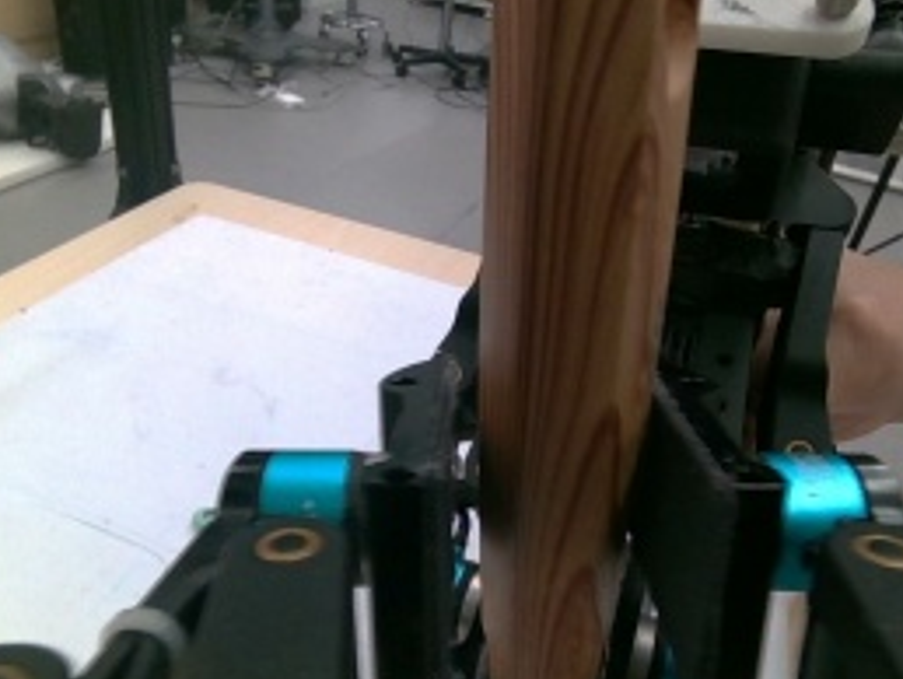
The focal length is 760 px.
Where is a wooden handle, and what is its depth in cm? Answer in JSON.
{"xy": [596, 29], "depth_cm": 6.9}
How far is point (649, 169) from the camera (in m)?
0.074
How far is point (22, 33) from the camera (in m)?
2.761
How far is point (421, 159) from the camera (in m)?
2.627
